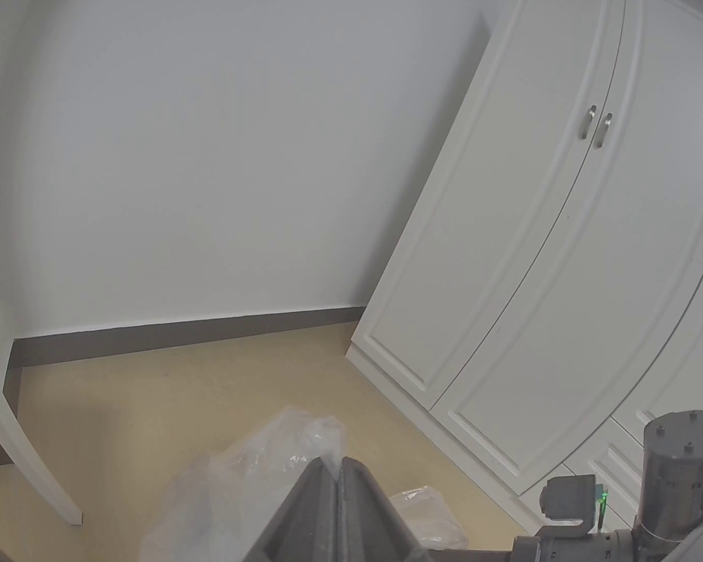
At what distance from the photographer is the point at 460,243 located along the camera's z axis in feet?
2.50

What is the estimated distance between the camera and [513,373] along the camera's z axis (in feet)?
2.10

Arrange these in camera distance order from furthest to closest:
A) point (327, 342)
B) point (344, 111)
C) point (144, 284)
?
point (327, 342) > point (344, 111) > point (144, 284)

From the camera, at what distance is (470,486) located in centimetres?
64.7

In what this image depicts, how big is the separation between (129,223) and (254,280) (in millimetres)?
408

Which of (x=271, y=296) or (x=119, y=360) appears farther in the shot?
(x=271, y=296)

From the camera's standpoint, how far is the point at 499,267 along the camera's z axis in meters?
0.69

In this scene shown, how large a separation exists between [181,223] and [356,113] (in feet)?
1.94

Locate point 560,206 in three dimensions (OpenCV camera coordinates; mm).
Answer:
(533, -207, 584)

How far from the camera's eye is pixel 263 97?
0.57 metres

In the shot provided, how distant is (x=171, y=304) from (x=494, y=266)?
0.90m

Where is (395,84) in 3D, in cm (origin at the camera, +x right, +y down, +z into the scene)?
(15.0, -65.3, 78.8)

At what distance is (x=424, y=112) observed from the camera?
3.086 feet

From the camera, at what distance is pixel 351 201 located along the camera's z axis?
945mm

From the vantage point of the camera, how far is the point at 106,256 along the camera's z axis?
1.546ft

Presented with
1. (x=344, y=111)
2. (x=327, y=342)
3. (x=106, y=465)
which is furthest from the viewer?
(x=327, y=342)

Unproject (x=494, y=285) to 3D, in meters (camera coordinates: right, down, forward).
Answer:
(0.395, 0.004, 0.693)

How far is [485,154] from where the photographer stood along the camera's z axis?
71.3cm

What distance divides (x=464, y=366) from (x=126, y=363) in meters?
0.98

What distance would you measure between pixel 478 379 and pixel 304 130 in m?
0.85

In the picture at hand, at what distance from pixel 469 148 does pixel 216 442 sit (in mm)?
1050

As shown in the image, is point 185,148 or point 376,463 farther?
point 376,463
